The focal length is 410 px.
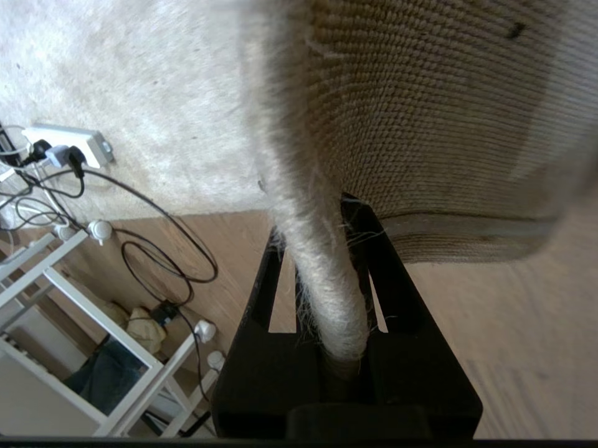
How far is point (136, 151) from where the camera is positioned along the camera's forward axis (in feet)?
2.13

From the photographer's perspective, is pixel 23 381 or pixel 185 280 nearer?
pixel 185 280

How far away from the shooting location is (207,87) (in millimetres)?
480

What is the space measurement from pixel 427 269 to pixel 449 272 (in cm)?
2.6

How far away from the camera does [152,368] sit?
0.89m

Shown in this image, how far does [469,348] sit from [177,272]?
62.1cm

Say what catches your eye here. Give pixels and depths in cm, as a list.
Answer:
- white power strip [68,139]: 68.4 cm

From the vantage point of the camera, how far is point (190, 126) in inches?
21.29

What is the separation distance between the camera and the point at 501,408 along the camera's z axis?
0.62m

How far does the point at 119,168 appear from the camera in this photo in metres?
0.72

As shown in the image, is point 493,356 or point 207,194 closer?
point 493,356

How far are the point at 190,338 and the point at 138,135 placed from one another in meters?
0.54

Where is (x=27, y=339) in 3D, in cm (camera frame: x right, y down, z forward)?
(-128.6, 54.7, 186.4)

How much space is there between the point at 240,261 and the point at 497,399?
464mm

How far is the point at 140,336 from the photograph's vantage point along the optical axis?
125.0cm

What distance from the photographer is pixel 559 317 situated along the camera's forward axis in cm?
45.2

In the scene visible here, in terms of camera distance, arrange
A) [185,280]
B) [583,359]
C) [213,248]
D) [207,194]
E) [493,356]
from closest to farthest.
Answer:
[583,359] → [493,356] → [207,194] → [213,248] → [185,280]

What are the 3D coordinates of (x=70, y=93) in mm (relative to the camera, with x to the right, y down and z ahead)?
(-364, -209, 638)
